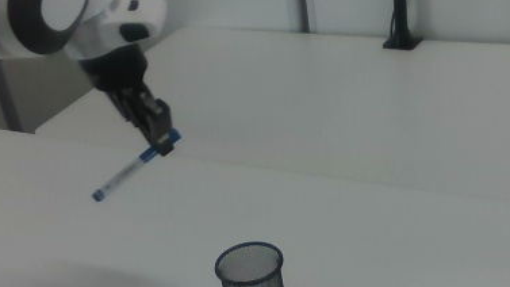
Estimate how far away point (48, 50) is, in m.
0.85
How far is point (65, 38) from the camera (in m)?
0.86
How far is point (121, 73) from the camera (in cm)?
97.8
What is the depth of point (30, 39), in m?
0.83
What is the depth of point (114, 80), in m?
0.98
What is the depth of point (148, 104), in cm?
100.3
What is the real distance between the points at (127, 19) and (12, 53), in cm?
14.0
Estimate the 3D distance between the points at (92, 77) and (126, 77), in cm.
4.1
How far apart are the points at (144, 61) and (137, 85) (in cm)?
3.1
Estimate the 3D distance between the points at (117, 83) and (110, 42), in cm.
6.0
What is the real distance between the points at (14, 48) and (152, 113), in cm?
20.3
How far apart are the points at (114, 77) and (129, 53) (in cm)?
3.4
